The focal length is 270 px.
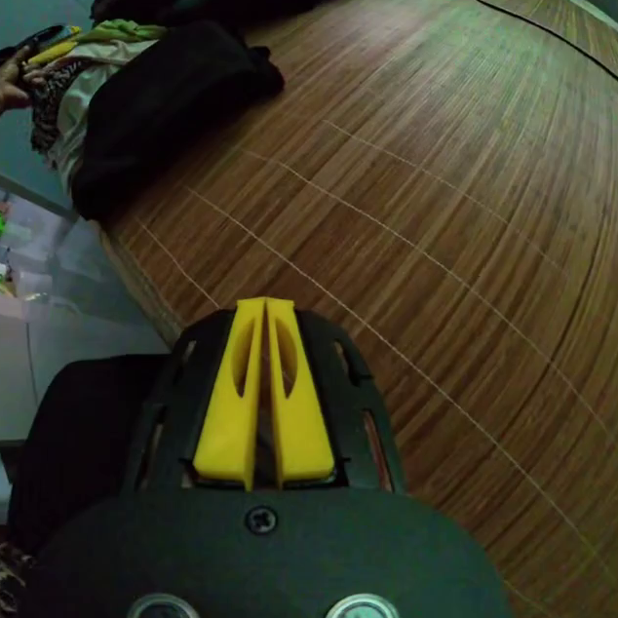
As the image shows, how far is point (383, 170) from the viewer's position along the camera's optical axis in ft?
0.728

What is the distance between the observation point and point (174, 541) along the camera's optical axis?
0.036 metres

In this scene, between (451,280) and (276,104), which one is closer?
(451,280)

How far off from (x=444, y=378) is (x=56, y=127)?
0.781 meters

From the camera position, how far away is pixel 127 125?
0.852 feet

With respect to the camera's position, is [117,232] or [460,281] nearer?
[460,281]

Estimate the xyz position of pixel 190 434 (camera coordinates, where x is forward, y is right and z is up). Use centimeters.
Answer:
(6.2, -3.0, -3.3)

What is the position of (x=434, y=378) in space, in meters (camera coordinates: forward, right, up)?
(0.181, 0.090, -0.048)

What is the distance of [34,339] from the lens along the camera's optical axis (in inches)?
52.58

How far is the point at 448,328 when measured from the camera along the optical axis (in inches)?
7.28

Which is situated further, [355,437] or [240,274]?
[240,274]

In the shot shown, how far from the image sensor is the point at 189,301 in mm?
236

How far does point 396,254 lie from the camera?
20.5 cm

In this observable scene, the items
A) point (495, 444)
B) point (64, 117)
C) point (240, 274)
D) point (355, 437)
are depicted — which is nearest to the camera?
point (355, 437)

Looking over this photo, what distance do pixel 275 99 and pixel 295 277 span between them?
0.232 meters

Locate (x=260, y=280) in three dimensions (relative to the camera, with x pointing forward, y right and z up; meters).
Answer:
(0.224, -0.040, 0.024)

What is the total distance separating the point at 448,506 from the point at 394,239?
0.205 meters

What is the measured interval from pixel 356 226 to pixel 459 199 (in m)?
0.092

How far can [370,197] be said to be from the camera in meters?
0.219

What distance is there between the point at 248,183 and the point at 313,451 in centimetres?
25.3

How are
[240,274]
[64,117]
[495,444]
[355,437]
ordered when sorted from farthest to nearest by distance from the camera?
[64,117], [240,274], [495,444], [355,437]

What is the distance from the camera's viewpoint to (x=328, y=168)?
0.769ft

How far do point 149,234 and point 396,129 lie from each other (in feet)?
0.932
